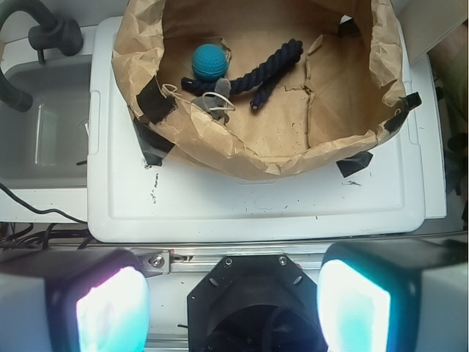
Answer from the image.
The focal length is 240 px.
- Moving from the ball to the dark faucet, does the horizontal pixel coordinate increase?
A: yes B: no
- B: no
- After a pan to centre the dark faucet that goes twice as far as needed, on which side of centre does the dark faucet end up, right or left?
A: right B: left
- A: right
